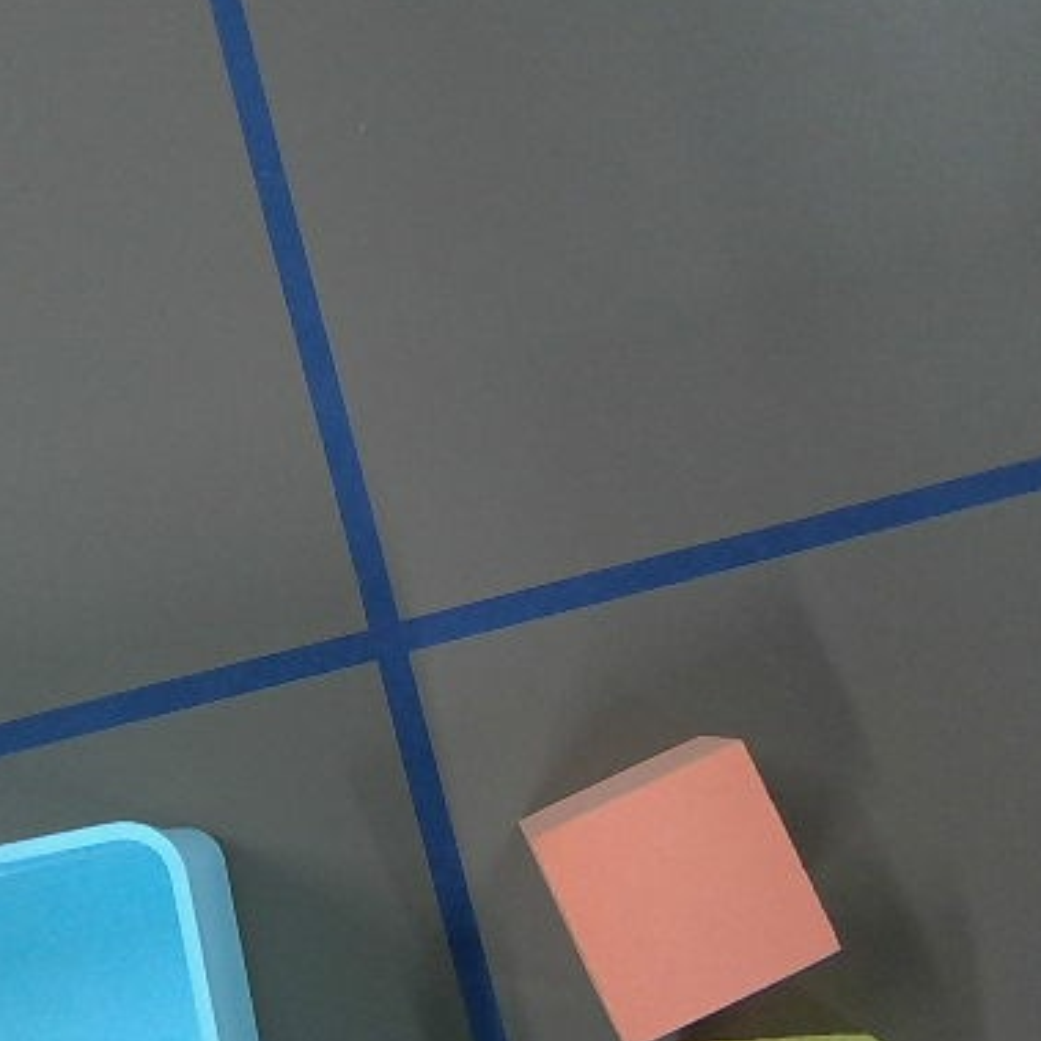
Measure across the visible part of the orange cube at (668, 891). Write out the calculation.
Physical size: about 6.2 cm
Opposite edges: (573, 936), (787, 836)
Apparent size = sqrt((787 - 573)^2 + (936 - 836)^2) = 236 px
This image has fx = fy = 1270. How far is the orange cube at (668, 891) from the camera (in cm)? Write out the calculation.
Depth = focal length * physical size / apparent size = 1270 * 6.2 / 236 = 33.4 cm
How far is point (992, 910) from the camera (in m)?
0.394
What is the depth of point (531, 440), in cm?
40.7
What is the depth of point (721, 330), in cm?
40.8
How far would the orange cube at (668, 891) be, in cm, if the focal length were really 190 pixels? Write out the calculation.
Depth = focal length * physical size / apparent size = 190 * 6.2 / 236 = 5.0 cm
